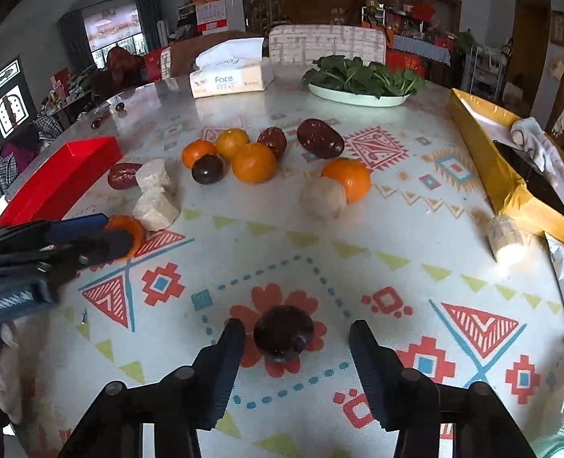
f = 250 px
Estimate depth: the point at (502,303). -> I'd estimate 11 centimetres.
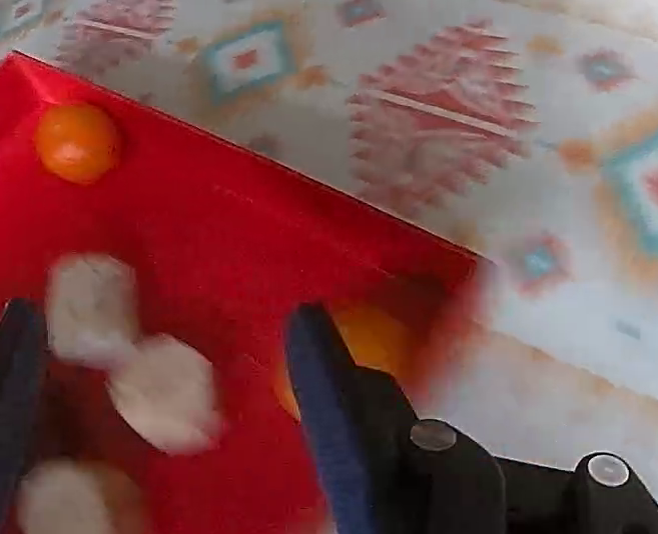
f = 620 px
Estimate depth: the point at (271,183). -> I'd estimate 19 centimetres.
